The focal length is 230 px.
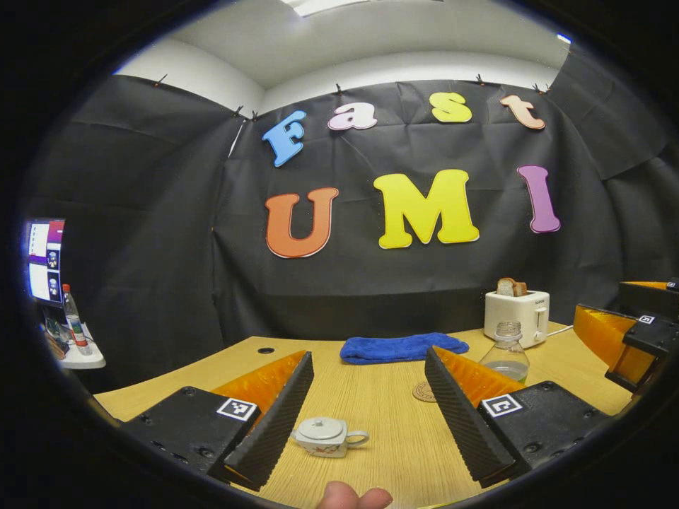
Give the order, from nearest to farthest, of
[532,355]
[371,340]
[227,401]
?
[227,401], [532,355], [371,340]

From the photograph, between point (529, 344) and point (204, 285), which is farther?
point (204, 285)

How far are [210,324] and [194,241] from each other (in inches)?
15.15

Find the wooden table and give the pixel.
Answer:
[395, 438]

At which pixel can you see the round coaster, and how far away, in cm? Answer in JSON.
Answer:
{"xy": [424, 392], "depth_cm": 30.9}

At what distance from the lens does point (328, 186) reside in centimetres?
81.8

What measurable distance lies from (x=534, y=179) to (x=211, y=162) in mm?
1389

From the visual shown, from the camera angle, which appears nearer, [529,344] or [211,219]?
[529,344]

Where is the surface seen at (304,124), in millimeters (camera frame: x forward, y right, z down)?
(925, -191, -715)

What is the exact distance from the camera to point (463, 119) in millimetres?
684

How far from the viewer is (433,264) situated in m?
0.648

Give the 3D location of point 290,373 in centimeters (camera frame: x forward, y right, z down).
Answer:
(11.5, -3.1, 7.9)

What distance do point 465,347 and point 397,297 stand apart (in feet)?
0.889

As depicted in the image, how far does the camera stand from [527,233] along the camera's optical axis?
56.6 cm

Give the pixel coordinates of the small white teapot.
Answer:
(327, 436)

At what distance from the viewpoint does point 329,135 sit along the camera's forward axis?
86.9 cm

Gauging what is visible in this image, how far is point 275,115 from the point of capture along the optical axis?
1000 mm

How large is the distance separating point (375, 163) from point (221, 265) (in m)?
0.767

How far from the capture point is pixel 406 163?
2.385 ft

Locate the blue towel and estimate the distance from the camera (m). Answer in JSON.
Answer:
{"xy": [402, 348], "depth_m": 0.517}

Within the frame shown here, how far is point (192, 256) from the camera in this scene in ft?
2.533
